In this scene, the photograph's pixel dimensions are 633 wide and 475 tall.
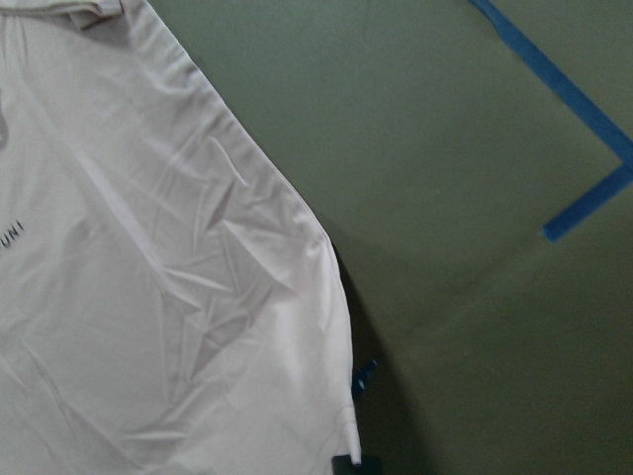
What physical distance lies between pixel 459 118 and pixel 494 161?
1.30 inches

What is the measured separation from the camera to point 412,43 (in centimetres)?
28.2

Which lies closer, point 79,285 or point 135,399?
point 135,399

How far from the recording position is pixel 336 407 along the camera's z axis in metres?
0.198

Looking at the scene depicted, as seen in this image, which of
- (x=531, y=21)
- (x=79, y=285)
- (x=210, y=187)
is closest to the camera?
(x=531, y=21)

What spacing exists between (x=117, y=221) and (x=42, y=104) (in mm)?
126

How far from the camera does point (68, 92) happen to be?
0.359 m

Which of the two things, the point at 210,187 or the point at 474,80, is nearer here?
the point at 474,80

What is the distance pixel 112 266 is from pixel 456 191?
24.3 cm

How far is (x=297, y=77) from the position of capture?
304 mm

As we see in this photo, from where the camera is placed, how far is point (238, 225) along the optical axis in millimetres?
303

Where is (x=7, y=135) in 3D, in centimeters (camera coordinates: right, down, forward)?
(-25.6, -8.3, 37.5)

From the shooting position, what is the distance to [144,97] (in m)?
0.337

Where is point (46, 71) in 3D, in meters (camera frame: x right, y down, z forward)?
(-0.218, -0.132, 0.367)

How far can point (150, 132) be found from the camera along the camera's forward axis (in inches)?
13.12

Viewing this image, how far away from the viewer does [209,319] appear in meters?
0.303

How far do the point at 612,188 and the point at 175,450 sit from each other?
0.303 metres

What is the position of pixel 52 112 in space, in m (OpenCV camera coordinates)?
(-0.210, -0.098, 0.362)

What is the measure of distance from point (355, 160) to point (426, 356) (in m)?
0.126

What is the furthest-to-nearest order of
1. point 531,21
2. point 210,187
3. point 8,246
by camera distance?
point 8,246
point 210,187
point 531,21

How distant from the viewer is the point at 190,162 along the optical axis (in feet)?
1.050

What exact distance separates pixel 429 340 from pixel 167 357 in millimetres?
174

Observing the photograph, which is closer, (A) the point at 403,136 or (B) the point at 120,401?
(A) the point at 403,136
